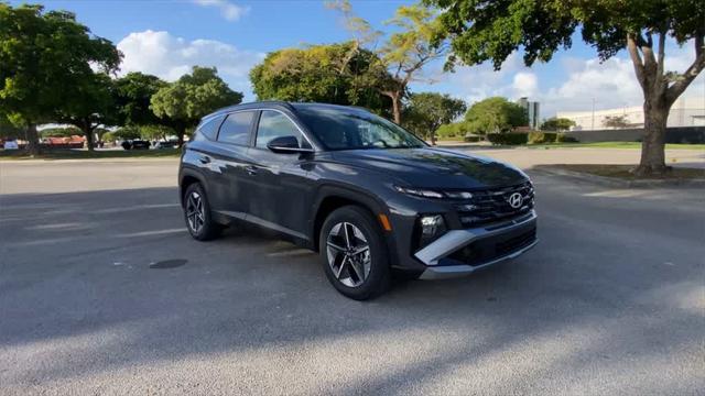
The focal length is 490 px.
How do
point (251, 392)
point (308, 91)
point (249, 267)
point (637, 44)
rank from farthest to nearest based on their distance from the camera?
point (308, 91) → point (637, 44) → point (249, 267) → point (251, 392)

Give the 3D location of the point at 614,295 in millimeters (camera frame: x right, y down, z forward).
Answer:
(2318, 864, 4367)

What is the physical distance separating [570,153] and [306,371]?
28076 millimetres

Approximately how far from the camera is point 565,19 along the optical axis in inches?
517

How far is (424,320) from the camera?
3.91 metres

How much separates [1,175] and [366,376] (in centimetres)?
2159

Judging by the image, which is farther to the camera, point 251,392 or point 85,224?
point 85,224

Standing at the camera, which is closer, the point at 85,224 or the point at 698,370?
the point at 698,370

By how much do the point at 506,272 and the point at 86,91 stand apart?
36.0 m

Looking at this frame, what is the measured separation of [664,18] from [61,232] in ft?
42.0

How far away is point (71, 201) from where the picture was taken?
10.9 meters

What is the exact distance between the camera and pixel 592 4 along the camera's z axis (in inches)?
426

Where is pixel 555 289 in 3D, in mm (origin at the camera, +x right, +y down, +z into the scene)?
(1859, 841, 4508)

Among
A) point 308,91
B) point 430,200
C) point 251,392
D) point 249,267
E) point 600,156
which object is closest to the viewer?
point 251,392

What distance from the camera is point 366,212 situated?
4.12m

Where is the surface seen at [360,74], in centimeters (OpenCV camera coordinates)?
(66, -994, 3953)

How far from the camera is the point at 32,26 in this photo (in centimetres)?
3186

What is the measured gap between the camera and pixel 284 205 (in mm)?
4867

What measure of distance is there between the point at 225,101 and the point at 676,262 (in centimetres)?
4579

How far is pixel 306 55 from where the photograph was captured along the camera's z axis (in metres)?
38.2

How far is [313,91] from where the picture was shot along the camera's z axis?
1564 inches

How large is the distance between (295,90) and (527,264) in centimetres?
3657

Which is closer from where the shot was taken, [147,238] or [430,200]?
[430,200]
